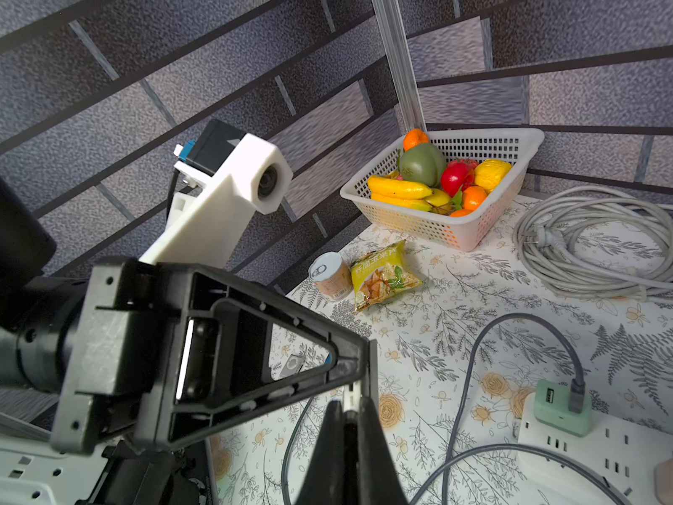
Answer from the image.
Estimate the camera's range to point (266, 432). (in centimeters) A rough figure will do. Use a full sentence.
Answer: The range from the camera to point (266, 432) is 44 cm.
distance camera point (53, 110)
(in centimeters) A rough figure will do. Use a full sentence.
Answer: In this image, the depth of point (53, 110) is roughly 43 cm.
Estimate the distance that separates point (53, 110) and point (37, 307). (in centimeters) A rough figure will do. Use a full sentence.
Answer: Taking depth into account, point (53, 110) and point (37, 307) are 44 cm apart.
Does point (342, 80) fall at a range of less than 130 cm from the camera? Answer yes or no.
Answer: Yes
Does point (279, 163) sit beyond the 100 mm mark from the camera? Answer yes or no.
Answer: Yes
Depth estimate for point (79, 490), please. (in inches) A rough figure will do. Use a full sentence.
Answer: Along the camera's viewing axis, point (79, 490) is 12 in out.
